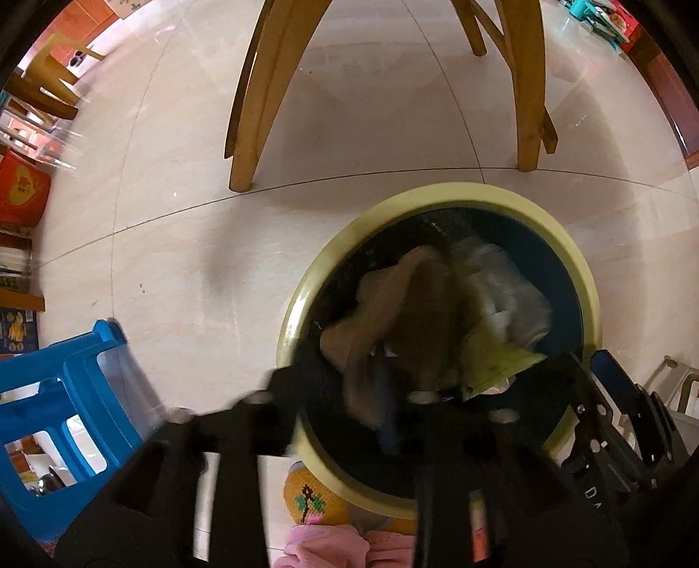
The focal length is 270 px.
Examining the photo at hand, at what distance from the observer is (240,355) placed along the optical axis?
423mm

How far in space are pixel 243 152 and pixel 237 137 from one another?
0.030 meters

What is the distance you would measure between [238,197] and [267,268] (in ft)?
0.464

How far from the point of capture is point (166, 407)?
429 millimetres

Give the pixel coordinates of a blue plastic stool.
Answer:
(57, 402)

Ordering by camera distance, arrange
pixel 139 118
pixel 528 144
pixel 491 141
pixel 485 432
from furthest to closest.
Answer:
1. pixel 139 118
2. pixel 491 141
3. pixel 528 144
4. pixel 485 432

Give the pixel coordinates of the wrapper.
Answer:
(498, 350)

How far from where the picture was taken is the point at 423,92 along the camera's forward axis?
0.422 metres

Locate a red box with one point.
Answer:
[20, 192]

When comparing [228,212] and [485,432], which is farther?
[228,212]

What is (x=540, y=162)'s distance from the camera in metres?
0.391

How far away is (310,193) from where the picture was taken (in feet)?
1.394

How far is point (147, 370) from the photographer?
0.435 meters

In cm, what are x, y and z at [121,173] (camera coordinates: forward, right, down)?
(48.2, -57.1, -26.3)

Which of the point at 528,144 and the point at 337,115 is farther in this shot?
the point at 337,115

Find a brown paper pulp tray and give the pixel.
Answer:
(406,323)

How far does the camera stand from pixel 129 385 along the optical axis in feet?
1.425

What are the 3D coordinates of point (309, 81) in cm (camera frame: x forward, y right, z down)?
(44.4, -6.8, -39.5)

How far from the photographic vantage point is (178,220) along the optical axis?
0.447m

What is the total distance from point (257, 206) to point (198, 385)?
1.143ft

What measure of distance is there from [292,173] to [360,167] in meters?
0.114
